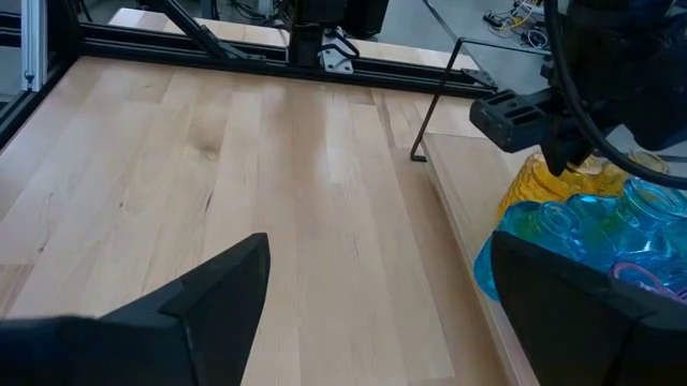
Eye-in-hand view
what depth is point x=579, y=180 at
I need it in centimeters. Just the number.
=> 32.8
Could you estimate how far point x=195, y=47 is from the camera, in centimeters? Just the number.
=> 57.8
What distance separates point x=666, y=311 from the camera, in centimeters? Just the number.
=> 6.2
How far does point x=457, y=116 lie from the point of view of this shot, in centimeters? Just the number.
=> 62.8
Give me the range from the camera to point x=108, y=142. I need it in centimeters. Just the number.
=> 42.8
